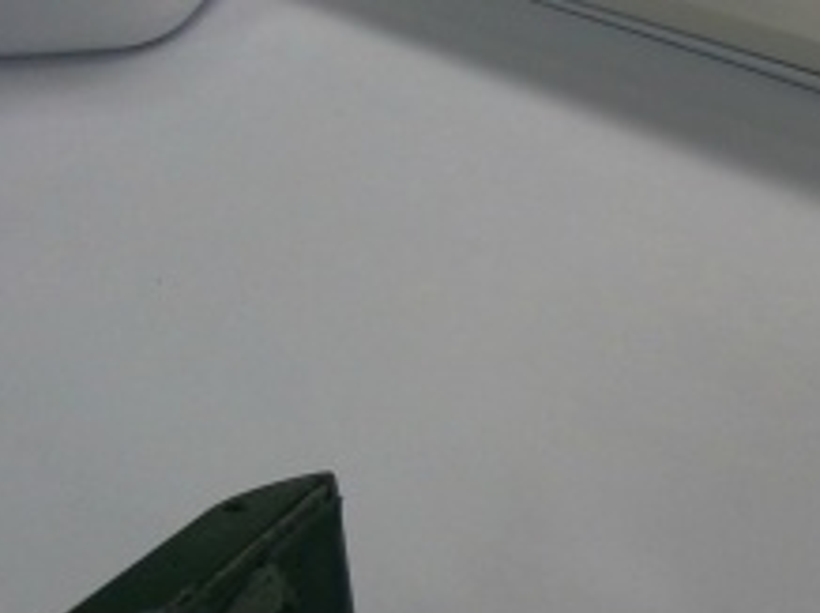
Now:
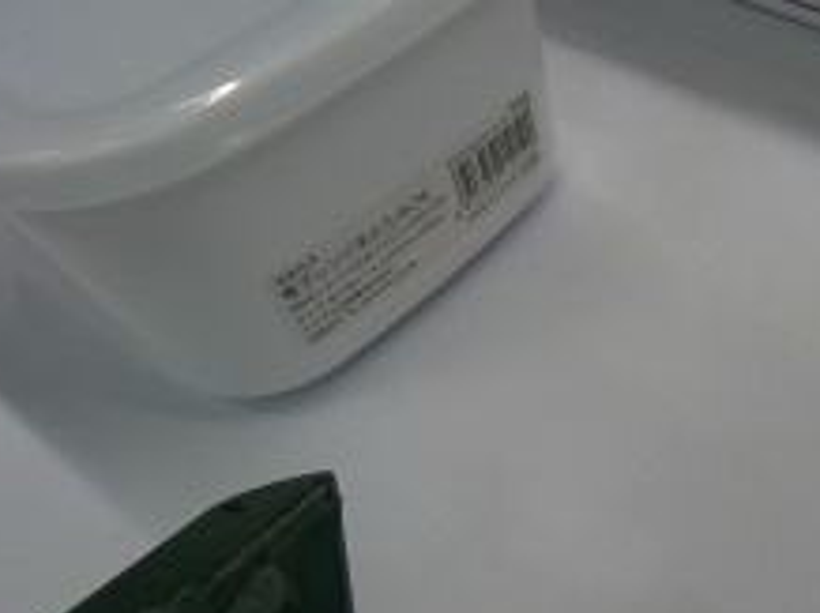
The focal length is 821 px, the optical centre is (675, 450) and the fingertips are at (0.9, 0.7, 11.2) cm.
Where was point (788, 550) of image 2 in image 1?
[796, 579]
